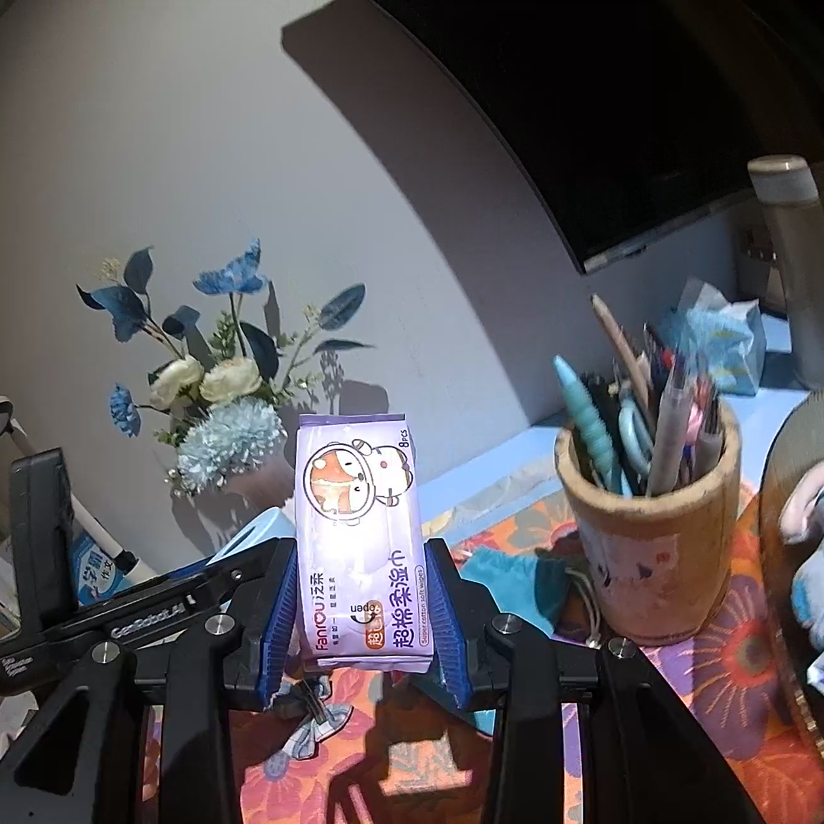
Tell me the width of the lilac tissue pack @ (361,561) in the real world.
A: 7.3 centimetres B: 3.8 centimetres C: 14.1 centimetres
B: 3.8 centimetres
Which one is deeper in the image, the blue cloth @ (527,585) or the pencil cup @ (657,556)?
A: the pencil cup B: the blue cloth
B: the blue cloth
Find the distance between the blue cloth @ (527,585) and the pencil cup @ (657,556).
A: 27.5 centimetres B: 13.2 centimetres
B: 13.2 centimetres
